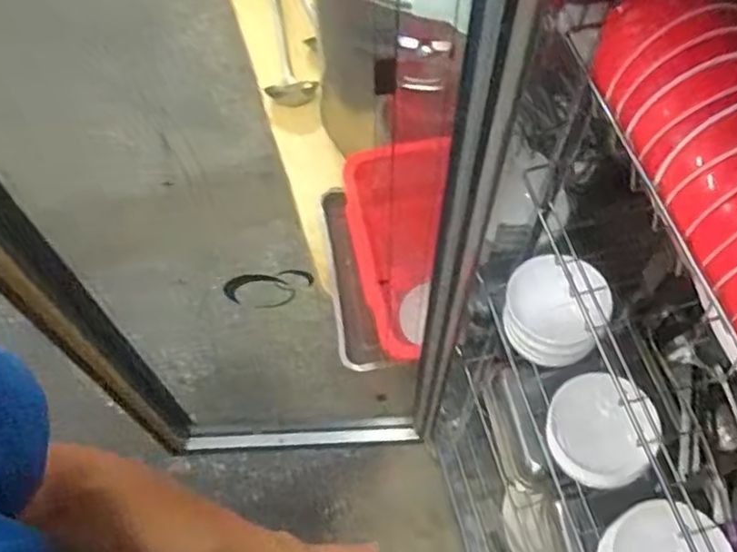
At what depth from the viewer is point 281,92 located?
1.517 m

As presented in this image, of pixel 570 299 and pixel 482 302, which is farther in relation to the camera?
pixel 482 302

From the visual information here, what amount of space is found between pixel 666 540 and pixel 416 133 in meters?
0.967

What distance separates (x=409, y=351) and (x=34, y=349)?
5.390 feet

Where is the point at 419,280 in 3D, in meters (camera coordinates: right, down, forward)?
(0.098, 0.010, 1.233)

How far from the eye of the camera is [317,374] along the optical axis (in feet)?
5.551

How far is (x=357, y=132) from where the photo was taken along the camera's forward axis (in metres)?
1.557

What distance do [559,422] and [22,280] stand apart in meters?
0.654

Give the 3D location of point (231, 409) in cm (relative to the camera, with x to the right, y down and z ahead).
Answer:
(-35.3, 34.5, 167.2)

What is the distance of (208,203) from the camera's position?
2024 mm

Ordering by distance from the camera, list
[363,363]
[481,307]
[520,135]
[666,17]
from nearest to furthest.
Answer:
[666,17], [520,135], [481,307], [363,363]

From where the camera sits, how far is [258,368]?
1719 mm

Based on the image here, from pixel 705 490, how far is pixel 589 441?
13.5 centimetres

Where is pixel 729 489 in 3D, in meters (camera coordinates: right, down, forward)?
(0.403, 0.239, 0.705)

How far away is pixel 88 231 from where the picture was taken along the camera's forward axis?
1.912 m

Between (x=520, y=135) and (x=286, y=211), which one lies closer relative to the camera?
(x=520, y=135)

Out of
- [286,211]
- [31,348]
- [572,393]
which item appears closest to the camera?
[572,393]

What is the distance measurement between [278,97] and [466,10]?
3.603ft

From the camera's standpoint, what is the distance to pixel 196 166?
2069 mm

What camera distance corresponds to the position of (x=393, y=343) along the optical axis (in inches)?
44.19

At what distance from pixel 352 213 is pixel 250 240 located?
0.750 meters

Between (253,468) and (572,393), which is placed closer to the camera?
(572,393)

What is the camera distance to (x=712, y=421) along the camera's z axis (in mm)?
735
